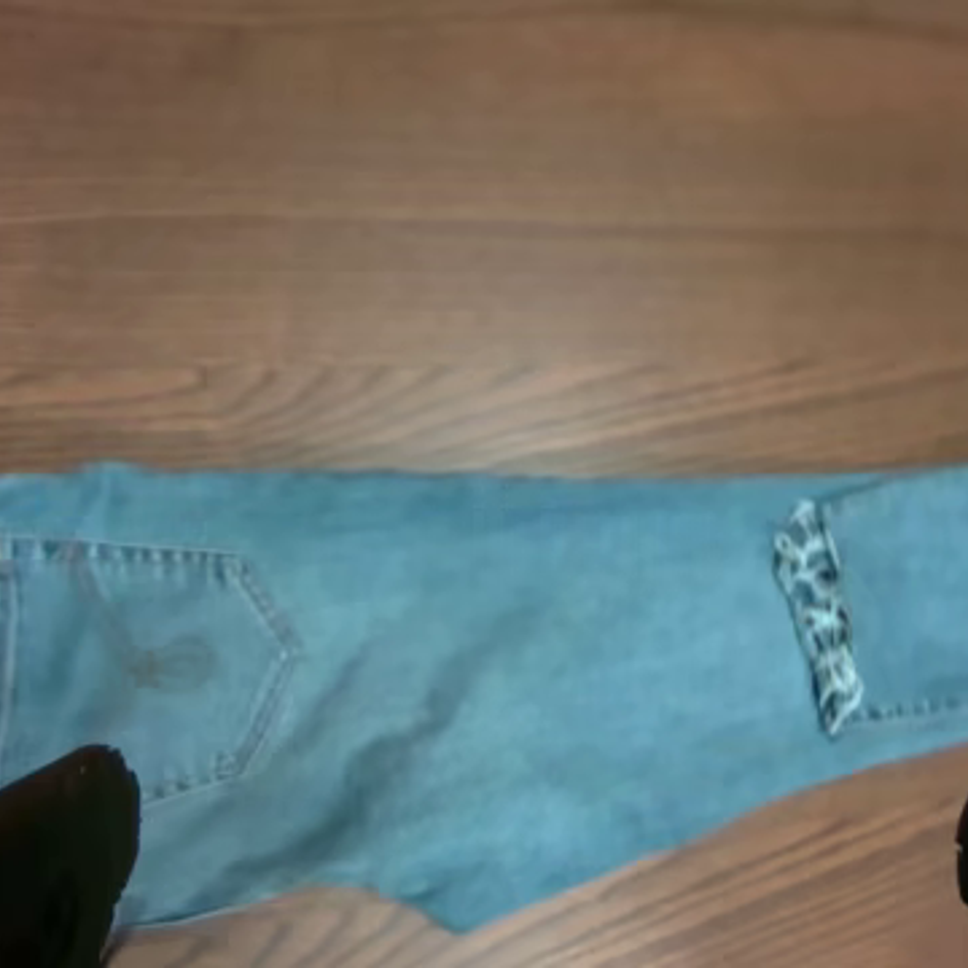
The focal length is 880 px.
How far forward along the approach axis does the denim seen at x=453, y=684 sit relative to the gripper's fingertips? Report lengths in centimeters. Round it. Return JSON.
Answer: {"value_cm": 29}
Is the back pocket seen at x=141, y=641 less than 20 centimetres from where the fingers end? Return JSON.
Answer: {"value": false}
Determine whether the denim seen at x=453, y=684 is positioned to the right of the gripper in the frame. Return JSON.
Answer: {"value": false}
